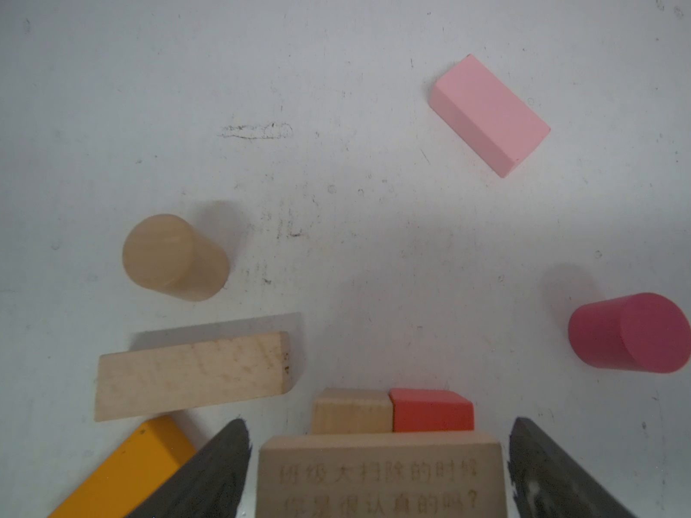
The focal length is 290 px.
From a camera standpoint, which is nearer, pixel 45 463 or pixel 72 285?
pixel 45 463

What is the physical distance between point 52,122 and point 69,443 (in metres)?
0.157

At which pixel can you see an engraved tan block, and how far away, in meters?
[379, 478], 0.075 meters

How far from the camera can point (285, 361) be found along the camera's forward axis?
125 millimetres

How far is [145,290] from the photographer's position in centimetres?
14.9

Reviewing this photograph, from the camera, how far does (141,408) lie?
12.1 cm

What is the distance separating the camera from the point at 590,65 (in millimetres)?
170

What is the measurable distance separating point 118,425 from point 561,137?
261 mm

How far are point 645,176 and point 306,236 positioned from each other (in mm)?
188

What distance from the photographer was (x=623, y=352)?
10.1 cm

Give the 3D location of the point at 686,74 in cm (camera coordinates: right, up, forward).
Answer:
(21.1, 10.9, 16.4)

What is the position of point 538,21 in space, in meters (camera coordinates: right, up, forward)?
(0.125, 0.143, 0.182)

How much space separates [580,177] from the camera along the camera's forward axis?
0.149 metres

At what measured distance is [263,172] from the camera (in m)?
0.163

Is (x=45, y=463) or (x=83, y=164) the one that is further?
(x=83, y=164)

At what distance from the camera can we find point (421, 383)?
127 millimetres

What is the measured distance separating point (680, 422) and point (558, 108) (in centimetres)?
16.4

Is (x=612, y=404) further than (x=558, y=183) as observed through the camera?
No
